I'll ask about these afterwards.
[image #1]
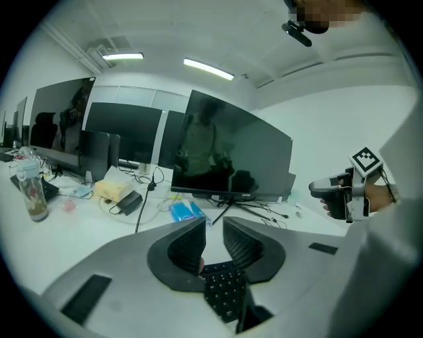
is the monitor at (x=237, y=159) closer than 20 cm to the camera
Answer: no
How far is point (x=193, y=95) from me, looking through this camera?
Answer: 28.5 cm
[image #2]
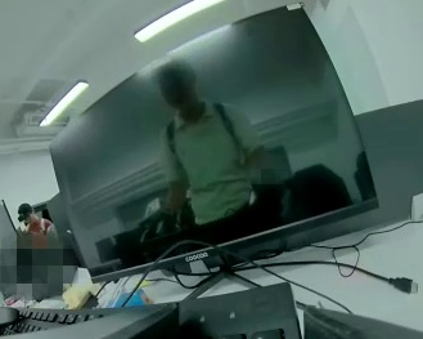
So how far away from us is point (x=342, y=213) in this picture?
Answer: 23.4 cm
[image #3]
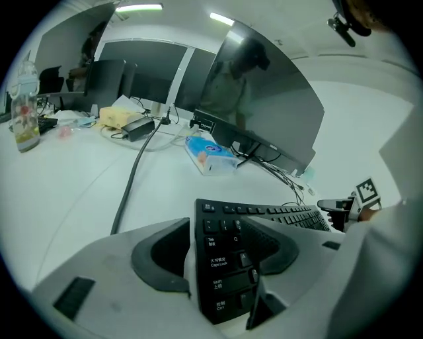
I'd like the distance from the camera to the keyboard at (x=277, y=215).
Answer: 14.3 cm
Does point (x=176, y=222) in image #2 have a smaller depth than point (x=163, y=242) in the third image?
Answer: no
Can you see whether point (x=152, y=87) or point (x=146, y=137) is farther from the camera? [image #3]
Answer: point (x=152, y=87)
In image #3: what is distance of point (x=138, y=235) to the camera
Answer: 5.6 cm
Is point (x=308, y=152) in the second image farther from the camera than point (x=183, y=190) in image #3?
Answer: yes
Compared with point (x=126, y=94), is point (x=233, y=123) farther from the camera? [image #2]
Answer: no
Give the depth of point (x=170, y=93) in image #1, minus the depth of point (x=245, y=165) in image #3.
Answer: 175.9 cm
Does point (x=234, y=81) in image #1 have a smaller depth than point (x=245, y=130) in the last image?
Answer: no
